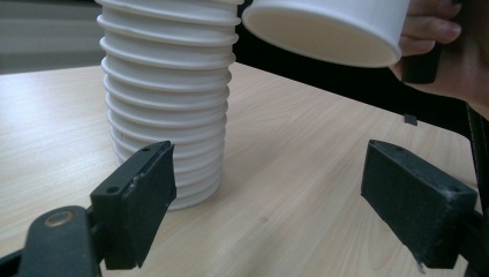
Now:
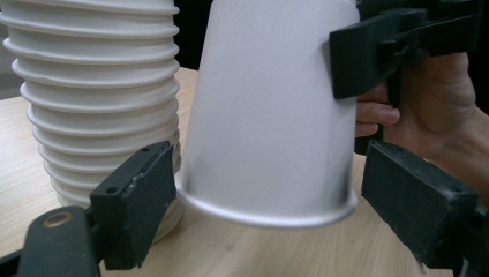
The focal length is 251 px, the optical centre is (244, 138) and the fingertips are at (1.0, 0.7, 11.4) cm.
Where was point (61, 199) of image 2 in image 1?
[118, 161]
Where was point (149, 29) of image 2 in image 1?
[215, 16]
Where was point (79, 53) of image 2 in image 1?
[158, 31]
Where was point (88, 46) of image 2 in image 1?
[165, 27]
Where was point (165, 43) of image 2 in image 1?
[227, 30]
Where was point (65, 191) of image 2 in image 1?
[122, 154]
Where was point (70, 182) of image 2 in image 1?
[127, 147]
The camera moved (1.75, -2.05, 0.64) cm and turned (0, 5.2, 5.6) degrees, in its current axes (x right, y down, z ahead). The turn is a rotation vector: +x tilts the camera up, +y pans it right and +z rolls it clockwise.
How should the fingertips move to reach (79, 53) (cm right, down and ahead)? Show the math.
Match in image 1: (158, 31)
Lens distortion: small
With the camera's turn undone = (158, 31) rotated by (0, -5.2, -5.6) degrees = (121, 37)
Disparity in x = 121 - 79 = 42 px
Pixels from centre = 121 - 244 = -123 px
Depth = (focal length * move right - pixels from centre * move ahead) / disparity = (251 * 1.75 - (-123) * 0.64) / 42 = (439.25 - (-78.72)) / 42 = 517.97 / 42 = 12.3 cm
Right of the camera = (x - centre x) * depth / focal length = (79 - 244) * 12.3 / 251 = -8.1 cm
Down from the camera = (y - centre y) * depth / focal length = (53 - 138) * 12.3 / 251 = -4.2 cm
From the fingertips = (right, down, depth) - fingertips = (-8.1, -4.2, 12.3) - (1.0, 0.7, 11.4) = (-9.1, -4.9, 0.9) cm
Between the fingers? no
